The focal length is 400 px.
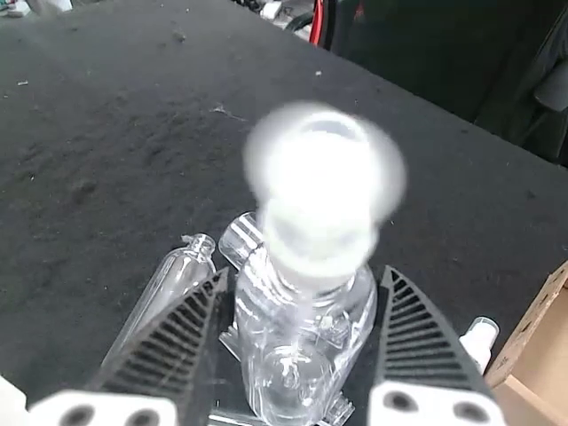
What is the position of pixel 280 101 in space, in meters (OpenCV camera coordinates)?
(0.002, -0.116, 0.438)

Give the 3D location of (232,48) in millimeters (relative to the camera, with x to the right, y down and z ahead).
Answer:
(-56, -197, 499)

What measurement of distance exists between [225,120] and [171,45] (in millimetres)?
156

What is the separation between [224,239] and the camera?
0.281 m

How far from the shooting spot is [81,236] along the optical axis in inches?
12.52

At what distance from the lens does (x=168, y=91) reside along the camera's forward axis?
43.8 cm

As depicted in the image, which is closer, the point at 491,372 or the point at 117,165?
the point at 491,372

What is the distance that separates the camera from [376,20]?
63.0cm

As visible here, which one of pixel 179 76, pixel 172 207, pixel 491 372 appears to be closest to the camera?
pixel 491 372

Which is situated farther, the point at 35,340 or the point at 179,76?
the point at 179,76

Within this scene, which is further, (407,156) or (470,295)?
(407,156)

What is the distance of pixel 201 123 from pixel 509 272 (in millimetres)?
308

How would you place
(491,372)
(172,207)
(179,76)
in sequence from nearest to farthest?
(491,372) < (172,207) < (179,76)

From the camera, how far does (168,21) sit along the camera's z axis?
532mm

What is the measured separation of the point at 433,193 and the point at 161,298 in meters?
0.254

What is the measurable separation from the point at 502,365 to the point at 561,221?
0.590 ft

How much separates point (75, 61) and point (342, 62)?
0.312 meters

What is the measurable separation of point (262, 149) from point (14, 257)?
223 millimetres

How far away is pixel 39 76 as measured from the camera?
0.443m

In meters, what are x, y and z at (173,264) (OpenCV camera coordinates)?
(-0.070, 0.038, 0.268)

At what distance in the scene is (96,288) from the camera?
0.291 meters

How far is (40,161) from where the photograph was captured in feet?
1.196

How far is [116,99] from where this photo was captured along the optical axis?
1.394ft
